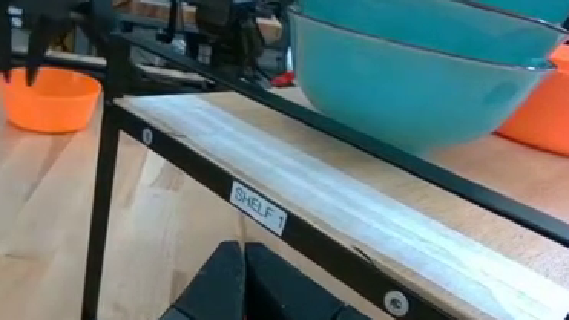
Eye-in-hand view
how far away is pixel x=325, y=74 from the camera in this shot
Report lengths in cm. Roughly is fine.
22 centimeters.
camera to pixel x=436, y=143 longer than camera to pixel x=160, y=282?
No
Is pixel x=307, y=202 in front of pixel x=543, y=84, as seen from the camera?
Yes
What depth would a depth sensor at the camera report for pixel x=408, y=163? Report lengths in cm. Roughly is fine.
That's 14 centimeters.
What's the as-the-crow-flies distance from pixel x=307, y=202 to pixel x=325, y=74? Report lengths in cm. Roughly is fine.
About 6 centimeters, straight-line.
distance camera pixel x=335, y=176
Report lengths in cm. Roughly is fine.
Roughly 21 centimeters from the viewpoint.
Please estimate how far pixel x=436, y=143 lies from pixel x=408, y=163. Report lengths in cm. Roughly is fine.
It comes to 8 centimeters.
